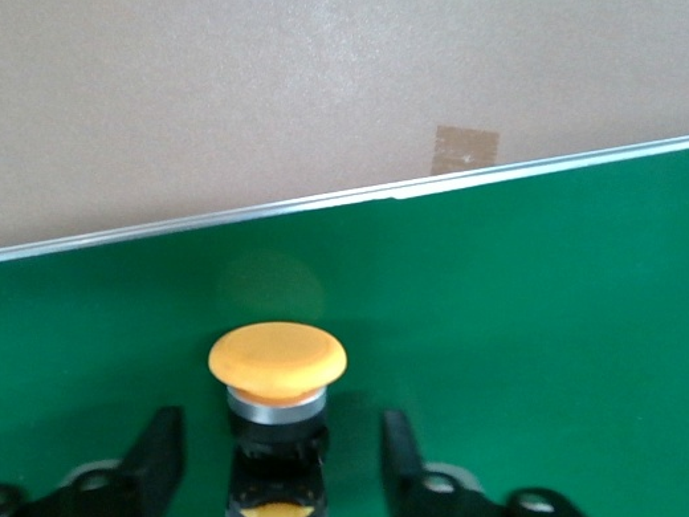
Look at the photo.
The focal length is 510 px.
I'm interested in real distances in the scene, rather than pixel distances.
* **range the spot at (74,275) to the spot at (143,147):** 7.9 centimetres
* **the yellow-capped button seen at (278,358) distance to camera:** 14.2 centimetres
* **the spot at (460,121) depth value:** 22.9 centimetres
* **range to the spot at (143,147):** 20.8 centimetres
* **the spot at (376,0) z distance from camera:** 21.1 centimetres
